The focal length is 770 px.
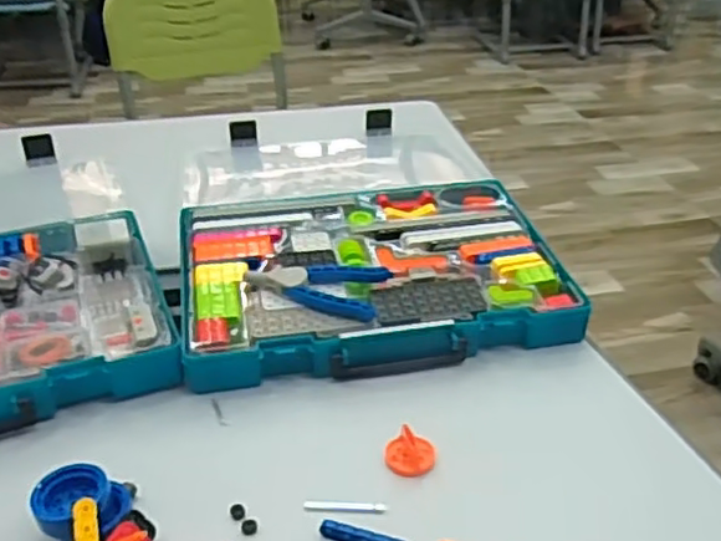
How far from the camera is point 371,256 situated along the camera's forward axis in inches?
30.04

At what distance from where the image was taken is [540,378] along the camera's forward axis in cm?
65.1

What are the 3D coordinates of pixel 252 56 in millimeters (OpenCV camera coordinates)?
(-272, -541, 1978)

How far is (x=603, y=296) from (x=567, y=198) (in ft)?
1.60

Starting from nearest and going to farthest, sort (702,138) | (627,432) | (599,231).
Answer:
(627,432) → (599,231) → (702,138)

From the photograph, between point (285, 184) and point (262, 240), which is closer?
point (262, 240)

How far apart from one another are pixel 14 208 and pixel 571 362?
74.5 cm

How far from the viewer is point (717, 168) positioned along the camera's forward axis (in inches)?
91.07

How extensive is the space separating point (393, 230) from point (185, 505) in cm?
36.7

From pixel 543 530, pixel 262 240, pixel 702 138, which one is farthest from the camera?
pixel 702 138

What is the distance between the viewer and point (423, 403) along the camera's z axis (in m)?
0.63

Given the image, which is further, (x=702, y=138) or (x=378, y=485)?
(x=702, y=138)

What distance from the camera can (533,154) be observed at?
267.2cm

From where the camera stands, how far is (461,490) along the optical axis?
55.0cm

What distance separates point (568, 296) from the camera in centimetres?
69.5

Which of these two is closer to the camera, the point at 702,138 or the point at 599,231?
the point at 599,231

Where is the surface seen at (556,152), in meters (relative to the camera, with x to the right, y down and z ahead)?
(0.679, -0.409, 2.677)

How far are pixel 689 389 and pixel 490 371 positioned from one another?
1.10 m

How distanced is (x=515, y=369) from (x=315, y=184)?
45.9cm

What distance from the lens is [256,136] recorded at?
108.6 cm

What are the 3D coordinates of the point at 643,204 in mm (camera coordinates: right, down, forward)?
(821, -191, 2233)

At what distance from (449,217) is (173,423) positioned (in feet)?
1.21

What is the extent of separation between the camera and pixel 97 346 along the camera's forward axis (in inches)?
26.13
